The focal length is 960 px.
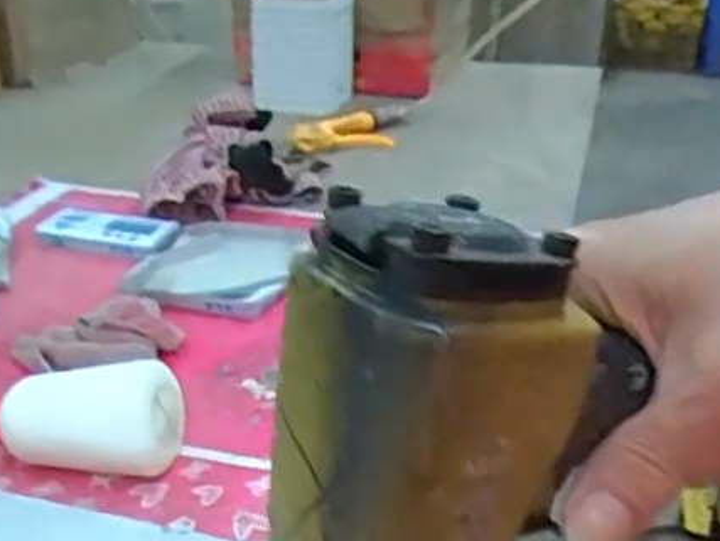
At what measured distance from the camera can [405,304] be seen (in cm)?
20.3

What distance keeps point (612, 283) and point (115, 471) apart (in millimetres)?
370

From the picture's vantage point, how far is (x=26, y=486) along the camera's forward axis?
555 millimetres

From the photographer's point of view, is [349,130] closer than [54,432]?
No

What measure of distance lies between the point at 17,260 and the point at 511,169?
23.75 inches

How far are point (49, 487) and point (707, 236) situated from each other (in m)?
0.422

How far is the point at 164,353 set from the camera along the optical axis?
27.01 inches

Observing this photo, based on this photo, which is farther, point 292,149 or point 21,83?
point 21,83

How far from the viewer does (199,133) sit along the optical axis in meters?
1.042

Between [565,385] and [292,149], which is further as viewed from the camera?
[292,149]

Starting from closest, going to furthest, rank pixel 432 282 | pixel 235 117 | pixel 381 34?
pixel 432 282, pixel 235 117, pixel 381 34

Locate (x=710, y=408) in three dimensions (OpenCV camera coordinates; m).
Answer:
(0.087, 0.035, 0.245)

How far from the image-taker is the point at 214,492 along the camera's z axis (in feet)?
1.778

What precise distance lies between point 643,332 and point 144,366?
13.95 inches

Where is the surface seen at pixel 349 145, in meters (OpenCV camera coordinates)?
(-0.012, -0.149, 1.160)

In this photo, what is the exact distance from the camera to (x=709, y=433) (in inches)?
9.71

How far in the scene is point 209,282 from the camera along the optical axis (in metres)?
0.789

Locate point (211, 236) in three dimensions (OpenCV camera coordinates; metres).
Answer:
(-0.132, -0.030, 0.851)

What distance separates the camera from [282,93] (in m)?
1.342

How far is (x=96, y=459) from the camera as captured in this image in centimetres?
54.3

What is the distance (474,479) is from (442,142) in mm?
1055

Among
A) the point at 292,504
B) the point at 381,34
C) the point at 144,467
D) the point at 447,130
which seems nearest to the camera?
the point at 292,504

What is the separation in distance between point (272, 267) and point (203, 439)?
24.6cm
